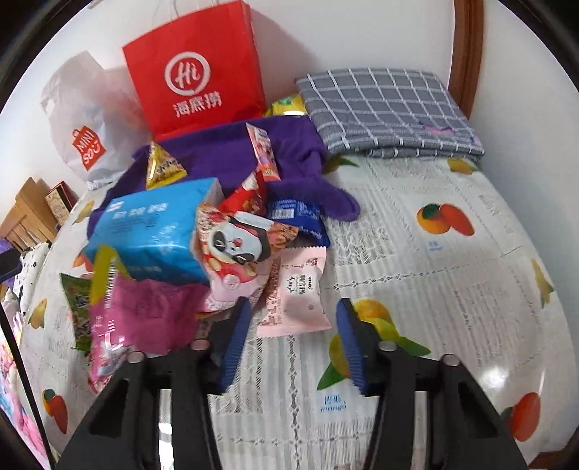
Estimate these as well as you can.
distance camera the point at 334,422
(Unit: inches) About 4 in.
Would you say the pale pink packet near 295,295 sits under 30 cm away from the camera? Yes.
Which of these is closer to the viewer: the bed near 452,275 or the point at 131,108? The bed near 452,275.
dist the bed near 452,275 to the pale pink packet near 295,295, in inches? About 6 in.
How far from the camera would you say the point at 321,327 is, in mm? About 147 mm.
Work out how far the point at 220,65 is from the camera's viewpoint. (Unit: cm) About 26 cm.
